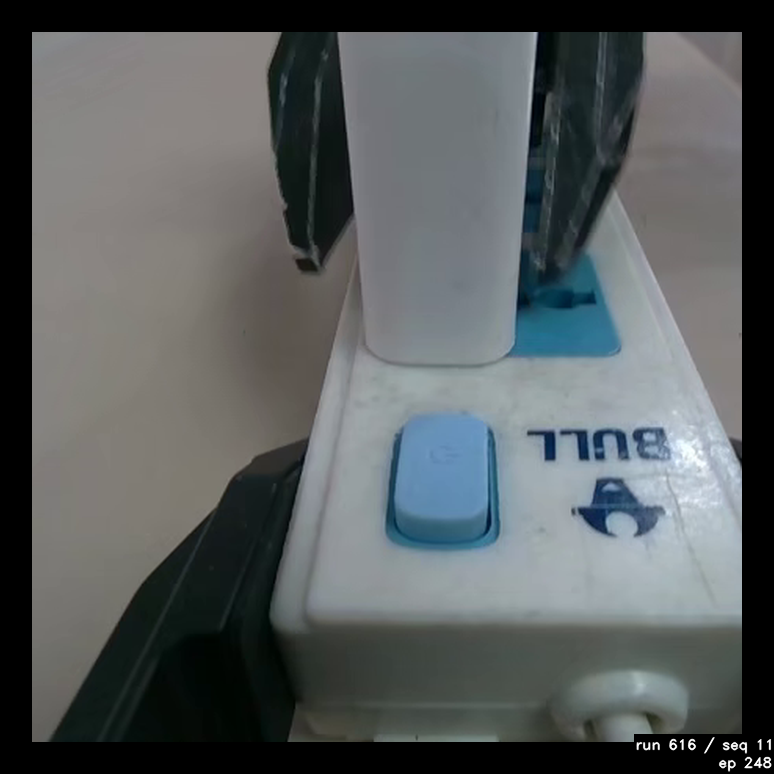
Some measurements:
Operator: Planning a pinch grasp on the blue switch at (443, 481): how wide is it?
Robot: ~13 mm
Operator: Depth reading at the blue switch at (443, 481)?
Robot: ~72 mm
